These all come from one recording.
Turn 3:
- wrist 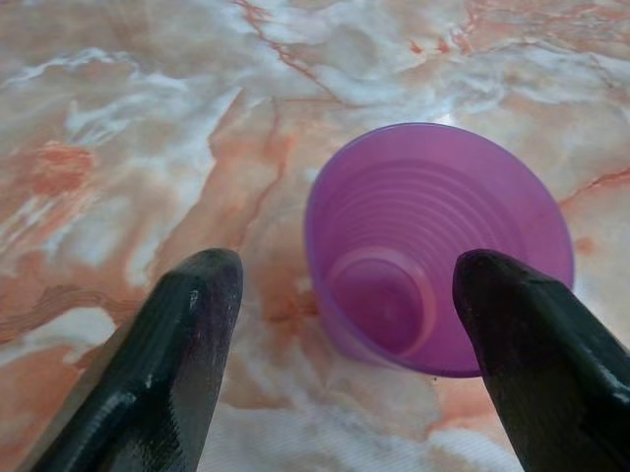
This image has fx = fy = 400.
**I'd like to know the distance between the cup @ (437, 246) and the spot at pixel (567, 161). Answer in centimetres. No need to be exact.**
14 centimeters.

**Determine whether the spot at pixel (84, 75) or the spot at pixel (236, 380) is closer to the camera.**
The spot at pixel (236, 380).

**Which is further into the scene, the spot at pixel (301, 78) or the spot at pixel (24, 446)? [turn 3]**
The spot at pixel (301, 78).

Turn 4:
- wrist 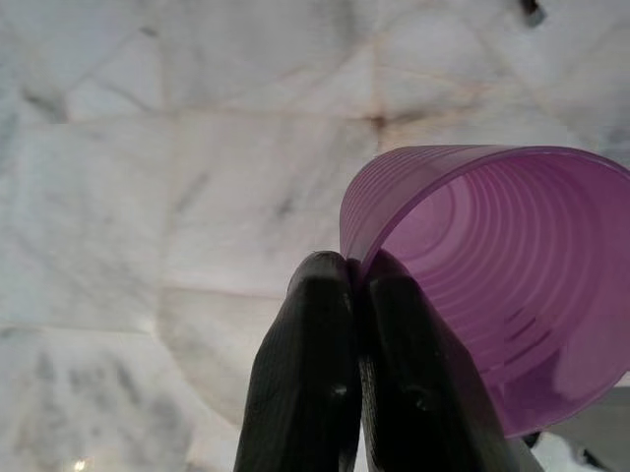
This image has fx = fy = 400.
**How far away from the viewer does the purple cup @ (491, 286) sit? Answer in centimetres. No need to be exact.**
15 centimeters.

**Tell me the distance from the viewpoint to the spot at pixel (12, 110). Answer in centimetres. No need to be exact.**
81 centimeters.

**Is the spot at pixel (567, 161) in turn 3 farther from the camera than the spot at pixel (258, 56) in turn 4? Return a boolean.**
False

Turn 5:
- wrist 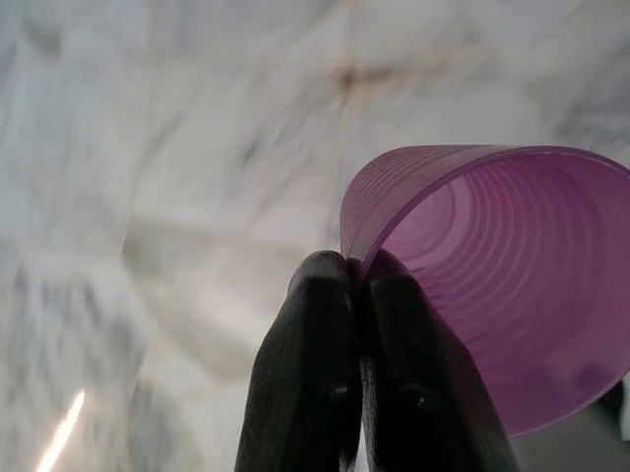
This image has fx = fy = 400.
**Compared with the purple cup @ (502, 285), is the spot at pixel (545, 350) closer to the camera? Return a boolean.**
True

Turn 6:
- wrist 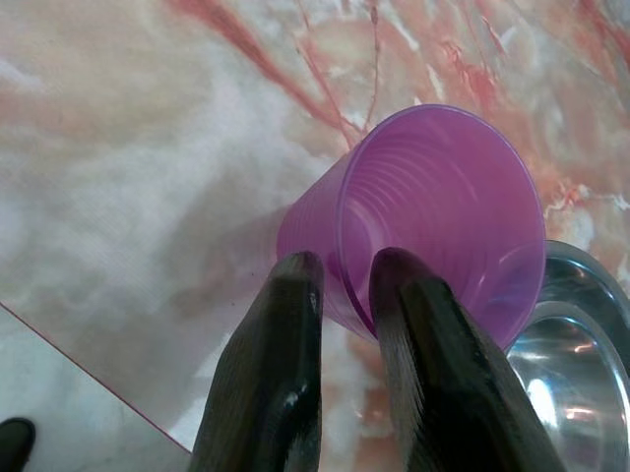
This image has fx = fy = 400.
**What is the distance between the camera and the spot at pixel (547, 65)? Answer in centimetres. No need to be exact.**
34 centimeters.

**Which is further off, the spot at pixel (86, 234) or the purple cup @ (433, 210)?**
The purple cup @ (433, 210).

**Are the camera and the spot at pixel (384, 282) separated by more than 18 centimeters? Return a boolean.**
False

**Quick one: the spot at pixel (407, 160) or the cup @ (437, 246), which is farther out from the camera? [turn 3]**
The cup @ (437, 246).

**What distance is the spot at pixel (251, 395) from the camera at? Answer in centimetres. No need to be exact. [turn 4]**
6 centimeters.

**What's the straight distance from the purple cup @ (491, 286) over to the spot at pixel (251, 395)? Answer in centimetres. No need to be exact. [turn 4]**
11 centimeters.

